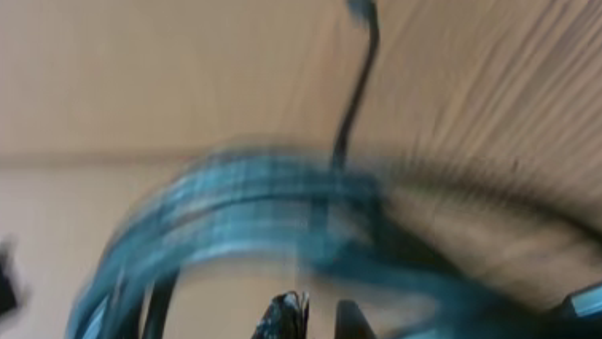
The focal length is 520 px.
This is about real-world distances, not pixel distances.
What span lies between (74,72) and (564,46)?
618 millimetres

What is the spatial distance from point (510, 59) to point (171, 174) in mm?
750

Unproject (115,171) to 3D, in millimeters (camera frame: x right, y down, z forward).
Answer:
(-327, 1, 935)

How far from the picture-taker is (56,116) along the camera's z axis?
0.785 metres

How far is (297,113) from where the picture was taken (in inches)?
32.76

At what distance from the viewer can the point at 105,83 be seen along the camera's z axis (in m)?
0.726

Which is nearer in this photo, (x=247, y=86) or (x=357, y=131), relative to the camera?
(x=357, y=131)

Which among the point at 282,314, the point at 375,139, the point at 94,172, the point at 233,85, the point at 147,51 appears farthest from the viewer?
the point at 94,172

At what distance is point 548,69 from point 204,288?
2.570 feet

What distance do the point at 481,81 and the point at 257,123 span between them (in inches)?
23.25

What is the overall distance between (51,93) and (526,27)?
647 millimetres

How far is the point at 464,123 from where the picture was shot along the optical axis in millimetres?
369

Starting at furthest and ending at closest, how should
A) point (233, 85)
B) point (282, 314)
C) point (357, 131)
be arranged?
point (233, 85), point (357, 131), point (282, 314)

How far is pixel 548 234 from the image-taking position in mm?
297

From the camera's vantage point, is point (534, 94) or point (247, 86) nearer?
point (534, 94)

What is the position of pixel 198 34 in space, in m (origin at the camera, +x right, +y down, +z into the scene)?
(-0.131, -0.174, 0.659)

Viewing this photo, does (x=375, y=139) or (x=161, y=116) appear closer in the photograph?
(x=375, y=139)

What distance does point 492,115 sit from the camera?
13.15 inches

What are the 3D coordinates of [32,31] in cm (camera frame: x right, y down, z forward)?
(-31.4, -16.3, 61.0)

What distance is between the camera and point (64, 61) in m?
0.670

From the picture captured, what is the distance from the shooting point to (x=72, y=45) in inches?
25.29

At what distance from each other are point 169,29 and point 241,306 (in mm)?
522

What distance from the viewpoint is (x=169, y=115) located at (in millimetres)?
833
